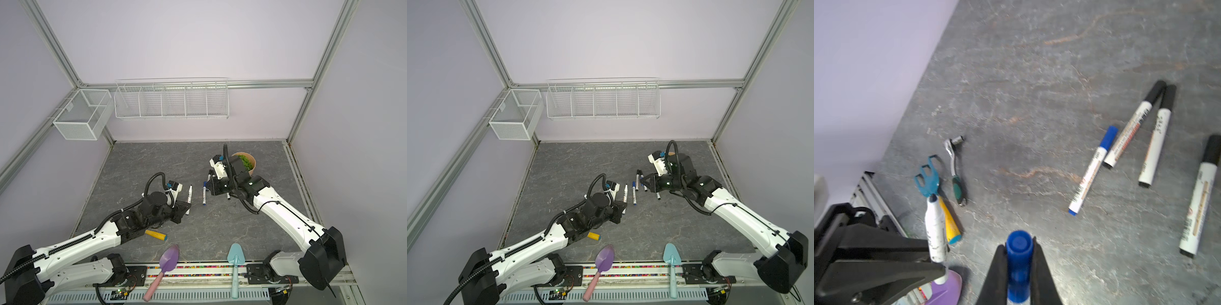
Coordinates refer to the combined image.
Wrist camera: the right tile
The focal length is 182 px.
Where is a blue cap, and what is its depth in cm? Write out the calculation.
Pixel: (1017, 275)
Opposite edges: (1019, 230), (1019, 303)
Size in the image = 303 - 230 = 73 px
True size ≈ 3.6 cm
Distance from the camera = focal length × true size / size in the image = 182 × 3.6 / 73 = 9.0 cm
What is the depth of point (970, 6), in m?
0.557
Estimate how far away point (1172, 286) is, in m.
0.209
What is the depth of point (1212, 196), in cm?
21.2
